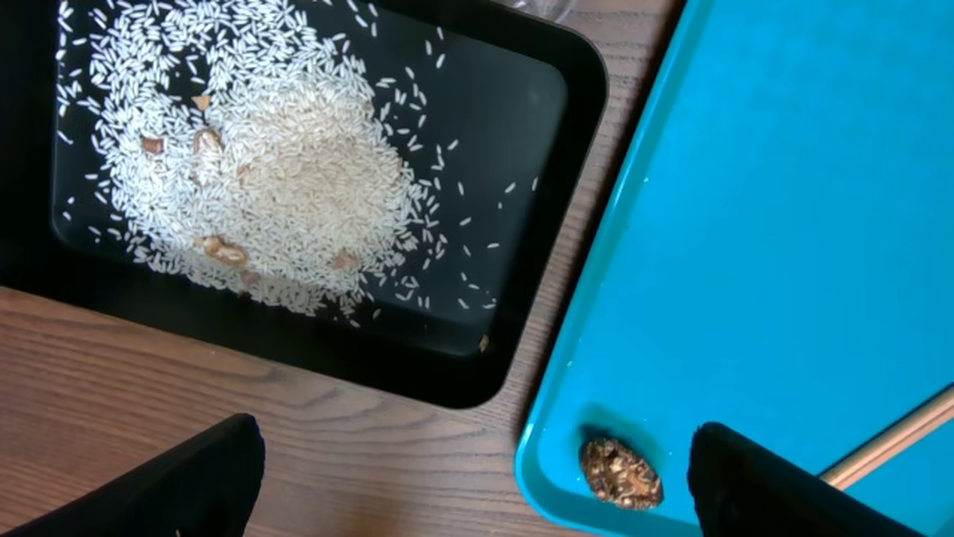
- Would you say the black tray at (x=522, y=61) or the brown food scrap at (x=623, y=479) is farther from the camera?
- the brown food scrap
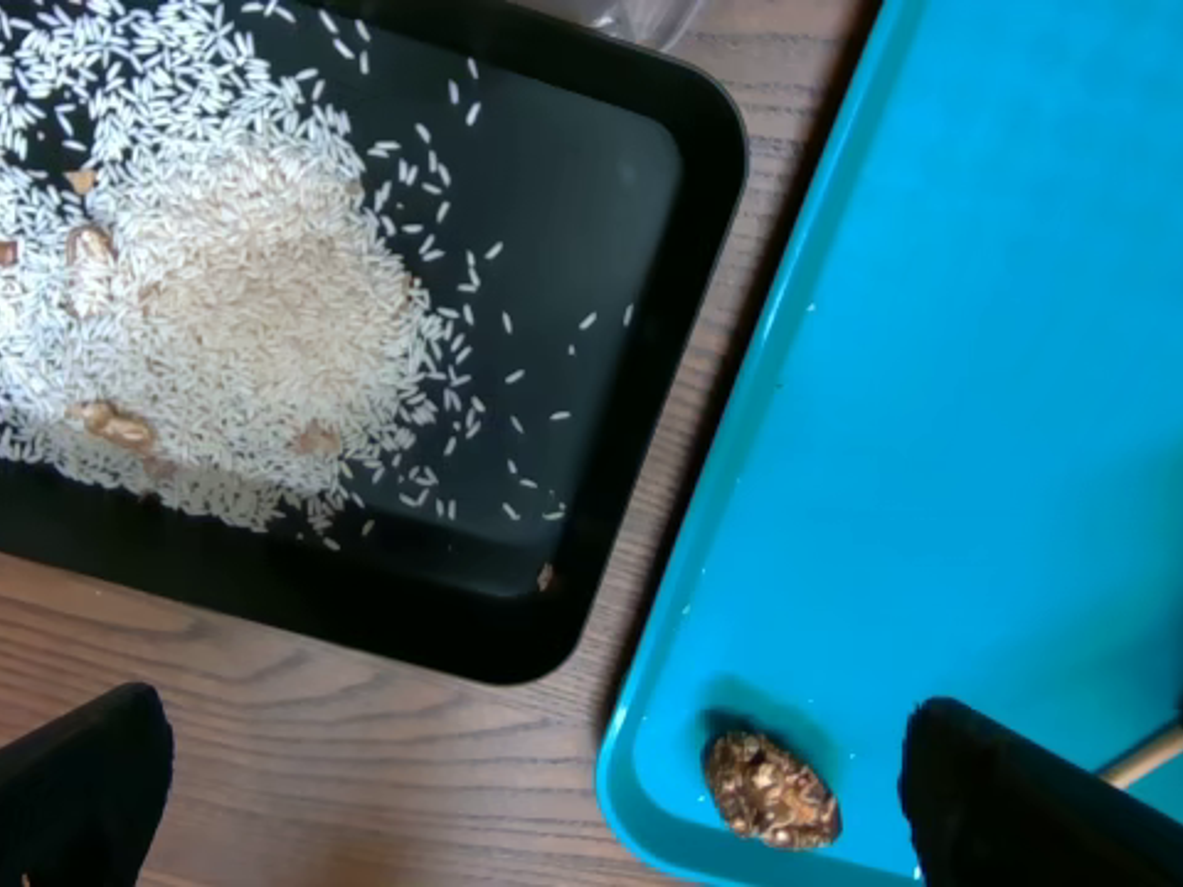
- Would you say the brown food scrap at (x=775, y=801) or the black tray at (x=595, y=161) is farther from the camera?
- the brown food scrap
